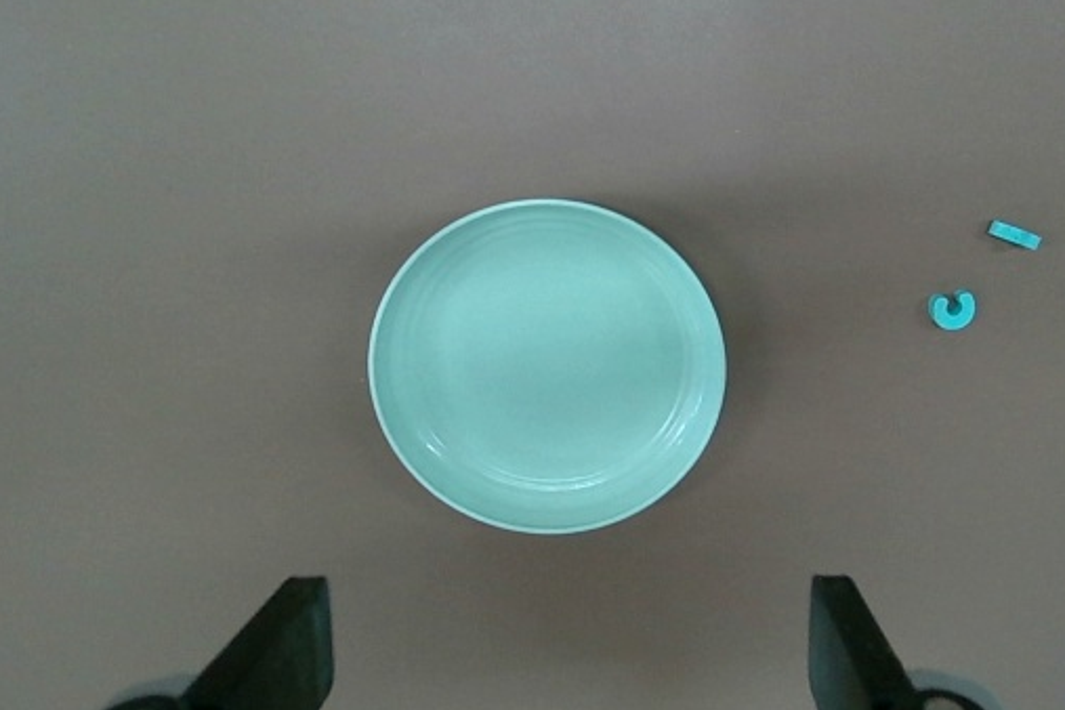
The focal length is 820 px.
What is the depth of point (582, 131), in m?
0.45
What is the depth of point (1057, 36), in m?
0.44
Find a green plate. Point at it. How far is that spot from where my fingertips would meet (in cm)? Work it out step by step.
Where the fingertips would meet: pixel (572, 594), depth ~ 16.4 cm
Green plate: pixel (549, 345), depth ~ 47.2 cm
Forward = object depth - fingertip depth = 47.2 - 16.4 = 30.8 cm
Right of the fingertips ~ -3.3 cm
Down from the fingertips ~ -2.8 cm
Total distance = sqrt(forward**2 + right**2 + down**2) = sqrt(30.8**2 + (-3.3)**2 + (-2.8)**2) = 31.1 cm
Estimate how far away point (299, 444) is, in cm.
48.7
